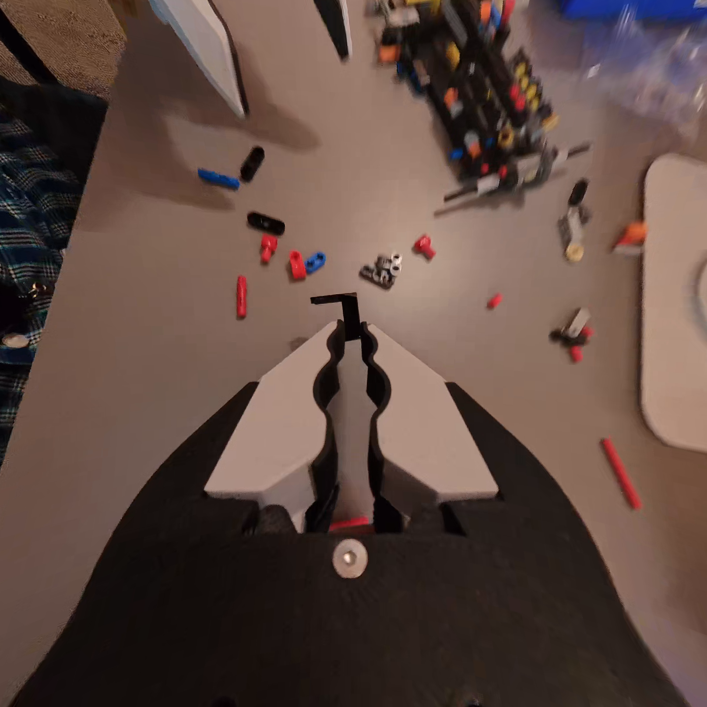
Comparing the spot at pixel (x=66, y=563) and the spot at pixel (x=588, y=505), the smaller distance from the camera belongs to the spot at pixel (x=66, y=563).
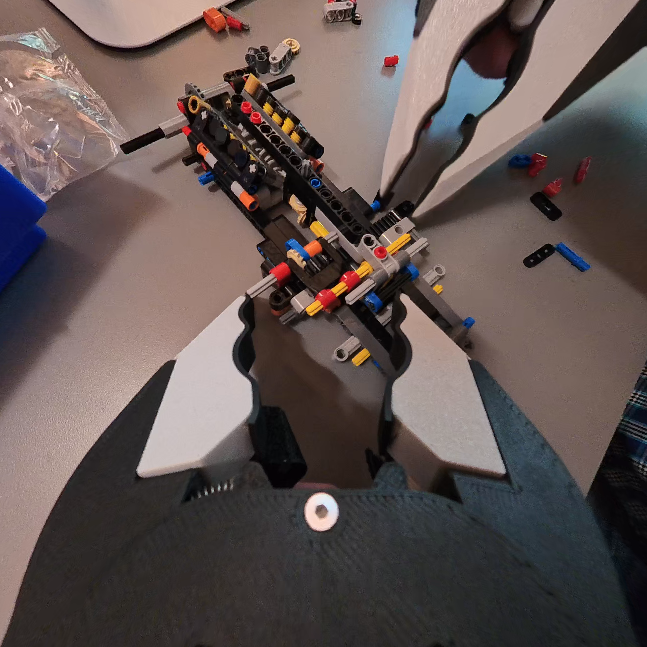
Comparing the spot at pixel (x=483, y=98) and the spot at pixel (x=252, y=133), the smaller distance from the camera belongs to the spot at pixel (x=252, y=133).
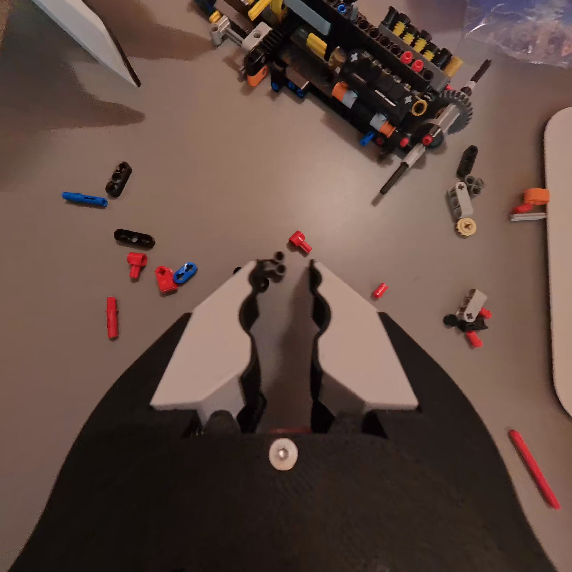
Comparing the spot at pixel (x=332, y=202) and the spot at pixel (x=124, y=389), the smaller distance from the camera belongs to the spot at pixel (x=124, y=389).
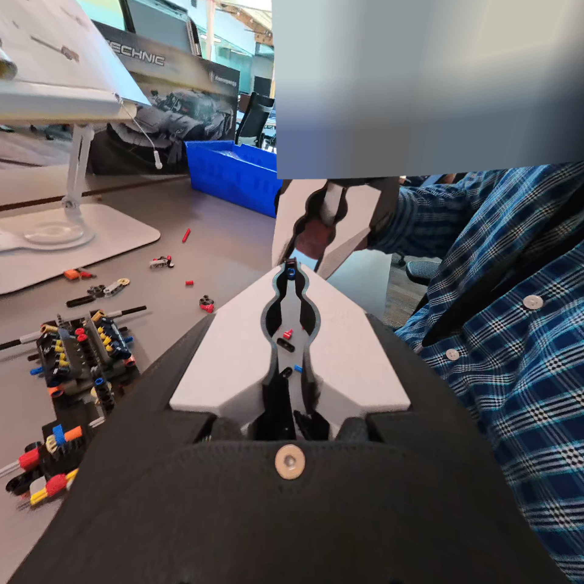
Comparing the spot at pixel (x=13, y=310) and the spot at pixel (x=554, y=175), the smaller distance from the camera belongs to the spot at pixel (x=554, y=175).
